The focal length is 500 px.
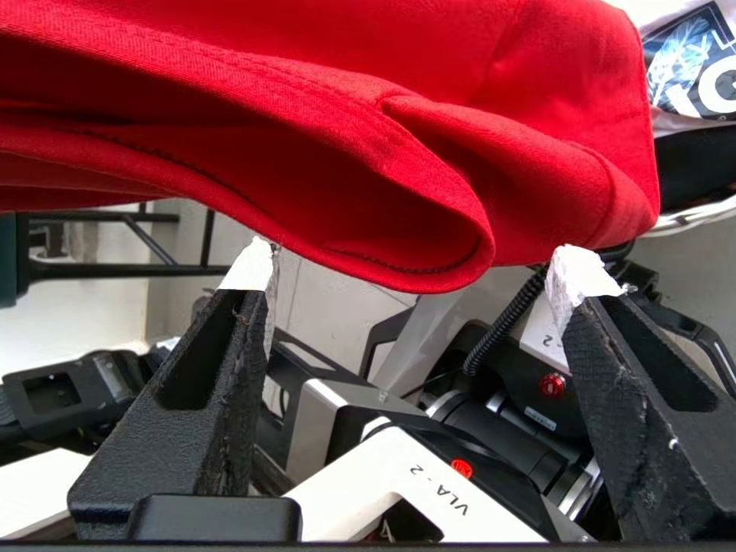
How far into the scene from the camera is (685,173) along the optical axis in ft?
1.297

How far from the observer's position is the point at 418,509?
1.319 ft

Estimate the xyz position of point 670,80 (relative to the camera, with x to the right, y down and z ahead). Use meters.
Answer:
(0.231, -0.149, 0.372)

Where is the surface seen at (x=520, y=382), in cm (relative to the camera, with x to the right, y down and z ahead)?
(18.6, 12.9, 60.3)

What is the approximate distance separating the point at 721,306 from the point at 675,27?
1.437ft

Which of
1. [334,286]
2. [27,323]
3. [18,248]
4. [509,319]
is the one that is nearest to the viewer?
[509,319]

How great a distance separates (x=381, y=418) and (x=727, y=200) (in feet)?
1.147

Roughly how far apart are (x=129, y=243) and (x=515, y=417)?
1317 mm

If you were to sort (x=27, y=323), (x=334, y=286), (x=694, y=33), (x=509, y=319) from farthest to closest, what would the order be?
1. (x=27, y=323)
2. (x=334, y=286)
3. (x=509, y=319)
4. (x=694, y=33)

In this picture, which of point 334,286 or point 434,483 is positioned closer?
point 434,483

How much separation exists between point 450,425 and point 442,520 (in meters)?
0.121

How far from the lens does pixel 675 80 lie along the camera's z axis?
1.218 feet

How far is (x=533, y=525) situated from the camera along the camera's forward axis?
42.0 cm

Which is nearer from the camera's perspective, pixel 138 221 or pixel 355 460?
pixel 355 460

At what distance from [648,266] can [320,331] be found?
74.1cm

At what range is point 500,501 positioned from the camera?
425 mm

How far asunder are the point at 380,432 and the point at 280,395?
0.178 metres

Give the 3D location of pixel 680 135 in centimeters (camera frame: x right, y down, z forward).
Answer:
(25.0, -11.3, 39.0)

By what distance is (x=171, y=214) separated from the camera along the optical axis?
1.552 meters

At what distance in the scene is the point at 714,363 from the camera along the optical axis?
0.467m

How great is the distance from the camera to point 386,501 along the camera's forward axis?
0.413 meters

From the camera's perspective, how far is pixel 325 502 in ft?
1.243

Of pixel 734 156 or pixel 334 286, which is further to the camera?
pixel 334 286
